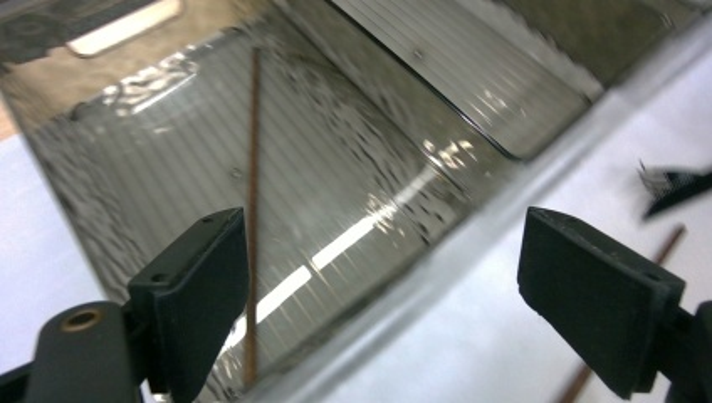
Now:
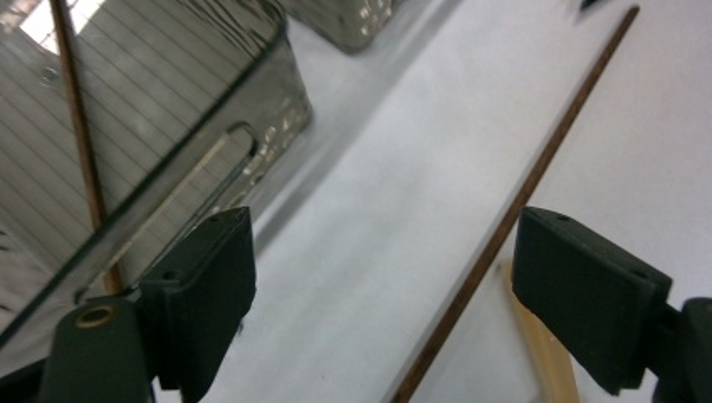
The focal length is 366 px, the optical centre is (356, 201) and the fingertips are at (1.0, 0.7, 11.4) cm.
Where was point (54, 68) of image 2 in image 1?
[240, 170]
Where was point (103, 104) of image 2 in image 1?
[270, 206]
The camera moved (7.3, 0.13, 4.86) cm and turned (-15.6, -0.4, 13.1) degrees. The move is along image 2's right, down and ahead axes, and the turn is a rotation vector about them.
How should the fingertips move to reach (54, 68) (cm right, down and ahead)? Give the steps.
In image 1: (240, 170)
Lens distortion: small
With the camera's turn undone = (240, 170) rotated by (15.6, 0.4, -13.1) degrees = (221, 95)
Disparity in x = 221 - 54 = 167 px
Pixels from centre = 221 - 356 = -135 px
Depth = (focal length × move right - pixels from centre × move ahead) / disparity = (366 × 7.3 - (-135) × 4.86) / 167 = (2671.8 - (-656.1)) / 167 = 3327.9 / 167 = 19.9 cm
Right of the camera ≈ -16.6 cm
Down from the camera ≈ -7.4 cm
Offset = (right, down, depth) - fingertips = (-16.6, -7.4, 19.9) - (1.0, 0.7, 11.4) = (-17.6, -8.1, 8.5) cm
Would the fingertips close on that exact spot? no
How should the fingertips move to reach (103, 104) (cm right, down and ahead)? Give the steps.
In image 1: (270, 206)
Lens distortion: small
With the camera's turn undone = (270, 206) rotated by (15.6, 0.4, -13.1) degrees = (262, 125)
Disparity in x = 262 - 103 = 159 px
Pixels from centre = 262 - 356 = -94 px
Depth = (focal length × move right - pixels from centre × move ahead) / disparity = (366 × 7.3 - (-94) × 4.86) / 159 = (2671.8 - (-456.84)) / 159 = 3128.64 / 159 = 19.7 cm
Right of the camera ≈ -13.8 cm
Down from the camera ≈ -5.3 cm
Offset = (right, down, depth) - fingertips = (-13.8, -5.3, 19.7) - (1.0, 0.7, 11.4) = (-14.8, -6.0, 8.3) cm
Would the fingertips close on that exact spot? no
